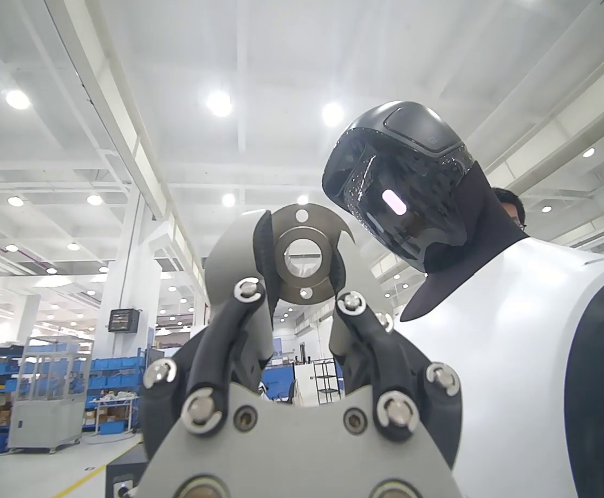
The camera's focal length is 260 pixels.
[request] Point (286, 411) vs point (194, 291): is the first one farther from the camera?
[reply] No
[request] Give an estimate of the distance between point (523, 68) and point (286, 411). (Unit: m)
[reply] 6.70 m
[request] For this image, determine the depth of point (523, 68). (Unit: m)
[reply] 4.26 m
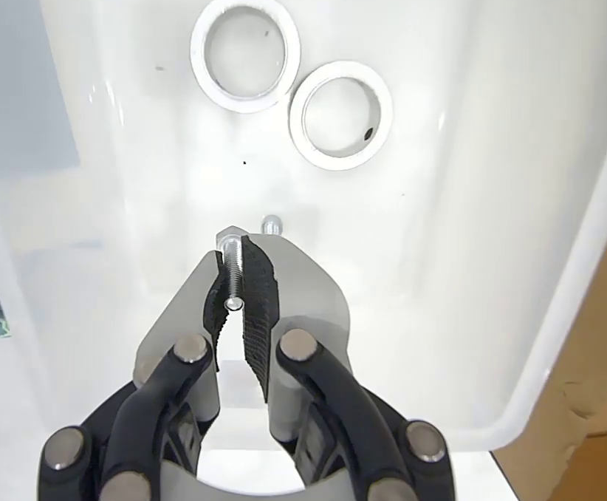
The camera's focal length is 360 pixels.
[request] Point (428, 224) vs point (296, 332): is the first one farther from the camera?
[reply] Yes
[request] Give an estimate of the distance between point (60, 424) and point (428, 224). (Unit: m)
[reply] 0.21 m
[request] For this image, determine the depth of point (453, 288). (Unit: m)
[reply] 0.24 m
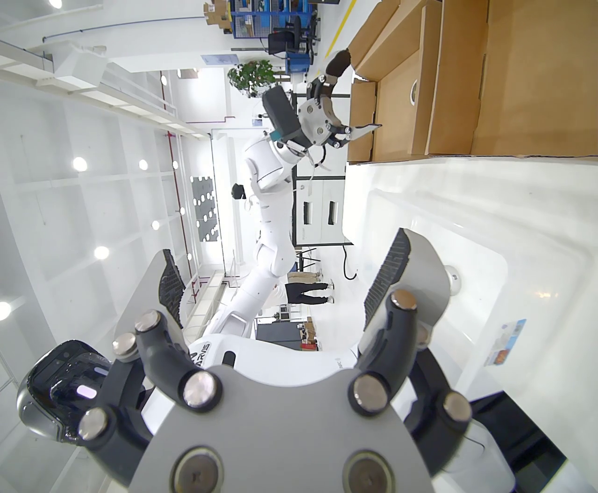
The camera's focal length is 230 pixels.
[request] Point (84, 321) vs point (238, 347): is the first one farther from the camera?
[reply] Yes
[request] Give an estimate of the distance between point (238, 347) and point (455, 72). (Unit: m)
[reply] 0.59 m
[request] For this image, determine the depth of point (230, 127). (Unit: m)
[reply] 5.98 m
